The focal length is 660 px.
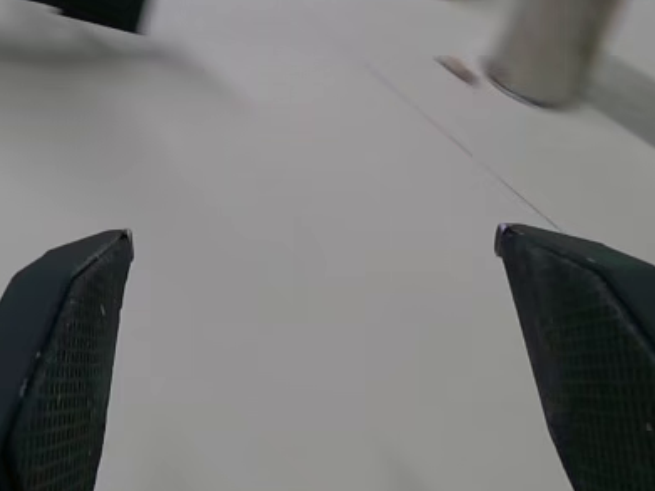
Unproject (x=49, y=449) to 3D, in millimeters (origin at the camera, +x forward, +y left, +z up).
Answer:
(66, 28, -21)

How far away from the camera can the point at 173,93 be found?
1.022 feet

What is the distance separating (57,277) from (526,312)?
6.5cm

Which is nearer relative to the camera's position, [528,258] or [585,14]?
[528,258]

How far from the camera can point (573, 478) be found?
8.7 centimetres

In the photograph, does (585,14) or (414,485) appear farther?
(585,14)

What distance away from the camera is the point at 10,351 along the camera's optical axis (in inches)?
2.55

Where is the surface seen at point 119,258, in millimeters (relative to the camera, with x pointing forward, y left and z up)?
(95, 31, -2)

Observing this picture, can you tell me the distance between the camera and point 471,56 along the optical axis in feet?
1.345

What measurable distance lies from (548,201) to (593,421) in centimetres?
26.3

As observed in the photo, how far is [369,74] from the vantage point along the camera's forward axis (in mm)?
373

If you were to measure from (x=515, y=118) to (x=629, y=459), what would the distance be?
32.2 cm

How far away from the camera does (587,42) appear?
0.364 metres

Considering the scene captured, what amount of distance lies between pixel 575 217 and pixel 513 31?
4.80 inches

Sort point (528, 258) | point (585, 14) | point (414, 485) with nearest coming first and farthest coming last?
point (528, 258) → point (414, 485) → point (585, 14)

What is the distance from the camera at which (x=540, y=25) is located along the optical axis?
0.364 metres

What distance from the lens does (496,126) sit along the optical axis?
0.365 m

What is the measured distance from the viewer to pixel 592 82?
0.417 metres

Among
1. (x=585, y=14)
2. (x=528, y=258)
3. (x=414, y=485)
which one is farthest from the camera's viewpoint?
(x=585, y=14)

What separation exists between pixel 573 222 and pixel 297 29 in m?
0.188

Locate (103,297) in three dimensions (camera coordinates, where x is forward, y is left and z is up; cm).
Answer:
(8.6, 3.0, -0.7)

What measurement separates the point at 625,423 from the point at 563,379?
0.014m
